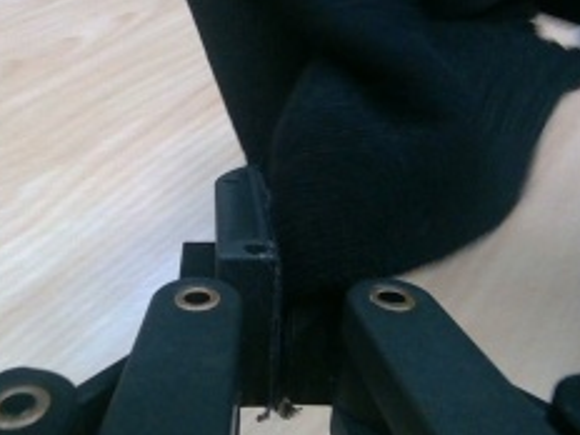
Query: Can you measure the point at [396, 156] to the point at [1, 118]?
Options: 36.7 centimeters | 23.1 centimeters
Result: 23.1 centimeters
Query: Can you measure the point at [71, 323] to the point at [538, 183]?
Options: 23.1 centimeters | 39.9 centimeters | 13.4 centimeters
Result: 23.1 centimeters
Query: Can you measure the point at [308, 93] to the point at [558, 218]?
Options: 34.4 centimeters | 58.4 centimeters | 20.3 centimeters
Result: 20.3 centimeters
Query: The point at [396, 156] is how far from the camera?
Options: 10.5 centimeters | 15.8 centimeters
Result: 10.5 centimeters
Query: Tell me the distance between the camera and the point at [538, 183].
Options: 11.1 centimeters | 17.9 centimeters | 28.9 centimeters | 46.6 centimeters
Result: 28.9 centimeters
Query: What distance separates the point at [71, 323] from the camera?
Options: 18.7 centimeters | 8.8 centimeters
Result: 18.7 centimeters
